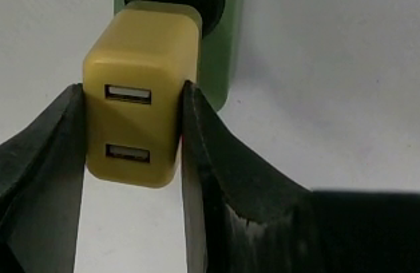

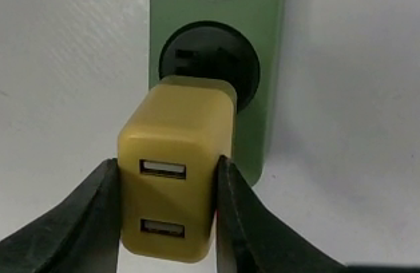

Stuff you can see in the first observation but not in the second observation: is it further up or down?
Down.
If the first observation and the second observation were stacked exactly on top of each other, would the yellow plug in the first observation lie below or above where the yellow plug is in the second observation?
Above.
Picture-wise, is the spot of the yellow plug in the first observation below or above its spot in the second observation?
Above.
